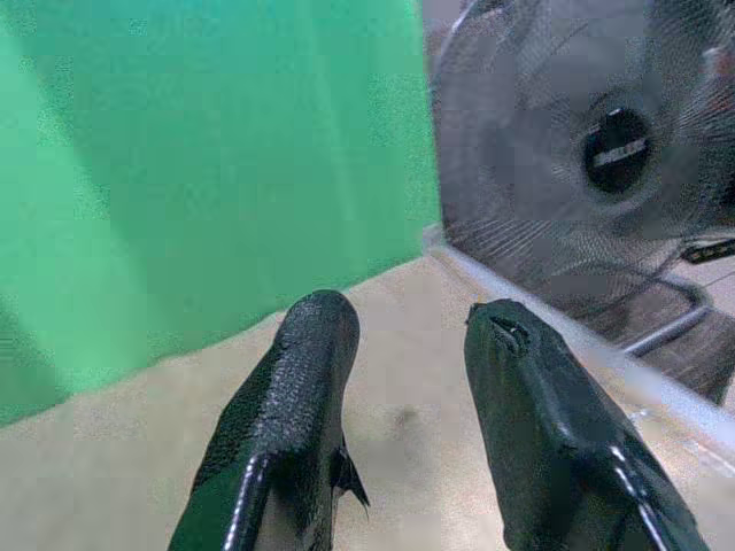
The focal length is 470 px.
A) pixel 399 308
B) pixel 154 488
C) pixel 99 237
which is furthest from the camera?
pixel 399 308

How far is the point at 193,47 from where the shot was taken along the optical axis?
1.012 ft

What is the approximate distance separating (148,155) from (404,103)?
7.82 inches

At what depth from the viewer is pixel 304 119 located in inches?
13.91

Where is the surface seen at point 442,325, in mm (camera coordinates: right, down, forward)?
(56, 38, 356)

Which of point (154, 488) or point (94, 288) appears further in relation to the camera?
point (94, 288)

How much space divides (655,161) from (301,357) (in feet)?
1.977

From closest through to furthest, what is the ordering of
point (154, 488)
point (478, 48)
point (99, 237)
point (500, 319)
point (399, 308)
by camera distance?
point (500, 319)
point (154, 488)
point (99, 237)
point (399, 308)
point (478, 48)

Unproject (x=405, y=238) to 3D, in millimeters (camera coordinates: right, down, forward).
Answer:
(34, -34, 429)

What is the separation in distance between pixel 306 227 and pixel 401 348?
0.420ft

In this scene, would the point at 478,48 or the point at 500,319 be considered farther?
the point at 478,48

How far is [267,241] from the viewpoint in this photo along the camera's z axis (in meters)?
0.378

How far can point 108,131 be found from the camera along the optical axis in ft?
1.012

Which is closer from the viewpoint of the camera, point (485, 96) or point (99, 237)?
point (99, 237)

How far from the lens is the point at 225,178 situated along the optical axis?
1.140ft

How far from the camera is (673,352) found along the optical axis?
1.986 feet

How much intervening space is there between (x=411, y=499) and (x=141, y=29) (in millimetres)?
324

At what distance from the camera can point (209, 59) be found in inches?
12.37

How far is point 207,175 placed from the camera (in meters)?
0.341

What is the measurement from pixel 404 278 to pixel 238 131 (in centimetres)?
18.6

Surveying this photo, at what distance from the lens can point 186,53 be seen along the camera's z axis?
308 mm

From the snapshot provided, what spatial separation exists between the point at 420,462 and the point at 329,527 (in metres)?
0.192

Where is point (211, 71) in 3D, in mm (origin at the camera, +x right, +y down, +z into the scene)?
(-107, -139, 317)
